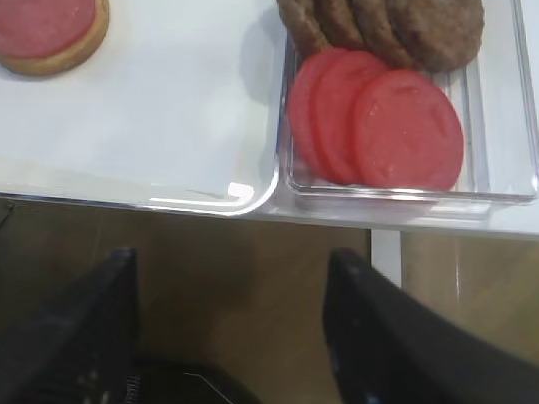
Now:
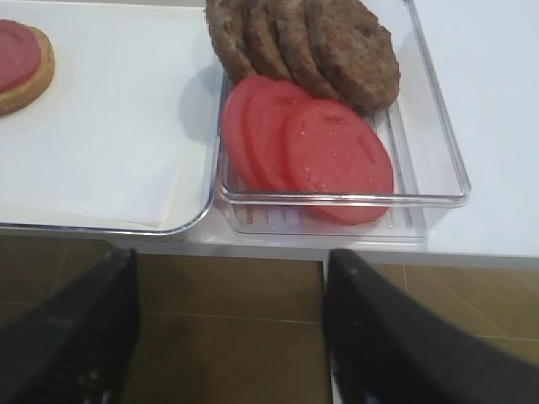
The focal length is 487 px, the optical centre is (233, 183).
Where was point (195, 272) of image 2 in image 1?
hidden
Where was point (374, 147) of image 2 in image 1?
[446, 117]
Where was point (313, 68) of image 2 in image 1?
[388, 33]
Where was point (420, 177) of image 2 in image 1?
[491, 148]
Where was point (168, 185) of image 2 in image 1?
[231, 153]
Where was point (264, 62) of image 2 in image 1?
[334, 27]
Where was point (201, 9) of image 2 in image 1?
out of view
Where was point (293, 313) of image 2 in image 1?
hidden
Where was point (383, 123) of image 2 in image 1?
[458, 80]
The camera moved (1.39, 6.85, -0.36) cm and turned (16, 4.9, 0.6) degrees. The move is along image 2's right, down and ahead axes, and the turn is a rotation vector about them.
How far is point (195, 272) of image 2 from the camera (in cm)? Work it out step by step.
In image 1: hidden, so can't triangulate
Estimated depth ≈ 119.3 cm
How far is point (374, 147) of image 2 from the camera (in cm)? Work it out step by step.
In image 1: (446, 117)
Lens distortion: small
Corrected for the turn = (446, 117) rotated by (-16, -4.9, -0.6) degrees = (398, 252)
Disparity in y = 252 - 147 = 105 px
Pixels from centre = 252 - 183 = 69 px
Depth = (focal length * move down - pixels from centre * move ahead) / disparity = (487 * 6.85 - 69 * (-0.36)) / 105 = (3335.95 - (-24.84)) / 105 = 3360.79 / 105 = 32.0 cm
